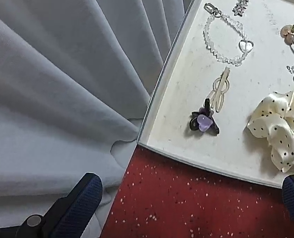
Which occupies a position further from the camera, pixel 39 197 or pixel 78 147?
pixel 78 147

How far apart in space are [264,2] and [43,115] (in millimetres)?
454

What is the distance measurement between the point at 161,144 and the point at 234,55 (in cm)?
14.7

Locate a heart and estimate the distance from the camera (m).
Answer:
[246,45], 0.250 m

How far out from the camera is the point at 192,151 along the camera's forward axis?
0.242m

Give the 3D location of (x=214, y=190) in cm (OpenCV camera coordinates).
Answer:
(7.4, 8.3, 22.8)

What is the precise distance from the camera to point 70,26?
312 mm

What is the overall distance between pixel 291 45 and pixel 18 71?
386 millimetres

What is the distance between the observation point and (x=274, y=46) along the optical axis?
0.242 metres

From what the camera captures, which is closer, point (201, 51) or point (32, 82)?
point (201, 51)

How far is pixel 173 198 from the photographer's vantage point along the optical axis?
23.8cm

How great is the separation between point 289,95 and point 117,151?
2.382ft

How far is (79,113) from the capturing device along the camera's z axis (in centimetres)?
46.4

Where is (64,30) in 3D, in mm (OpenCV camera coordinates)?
(-140, -139, 314)

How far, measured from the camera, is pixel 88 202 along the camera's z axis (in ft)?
0.329

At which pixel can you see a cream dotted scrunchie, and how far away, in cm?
(287, 131), 17.0 cm

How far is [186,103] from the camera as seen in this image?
25.6 cm

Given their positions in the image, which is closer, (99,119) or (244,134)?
(244,134)

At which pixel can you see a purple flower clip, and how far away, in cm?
[203,120], 22.1 cm

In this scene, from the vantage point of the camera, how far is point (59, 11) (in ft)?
0.903
